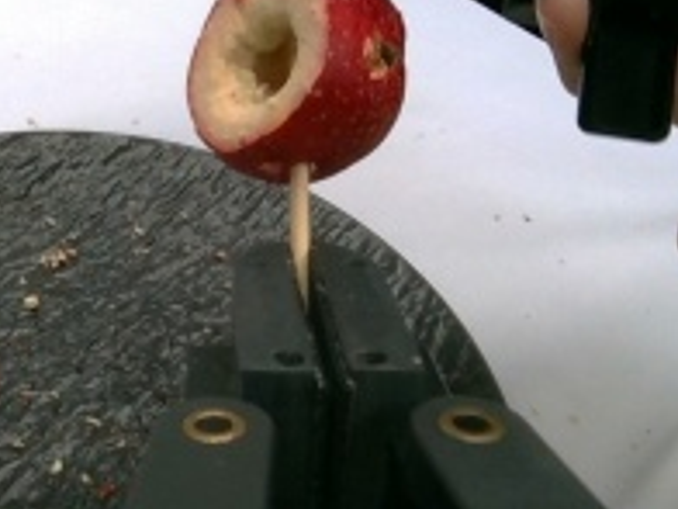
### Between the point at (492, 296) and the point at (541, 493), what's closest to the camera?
the point at (541, 493)

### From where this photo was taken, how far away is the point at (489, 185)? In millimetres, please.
349 mm

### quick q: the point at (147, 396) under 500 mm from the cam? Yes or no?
yes

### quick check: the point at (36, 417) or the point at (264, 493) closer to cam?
the point at (264, 493)

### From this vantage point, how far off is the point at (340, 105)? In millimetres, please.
86 mm

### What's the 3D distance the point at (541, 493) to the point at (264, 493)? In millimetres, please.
22 mm

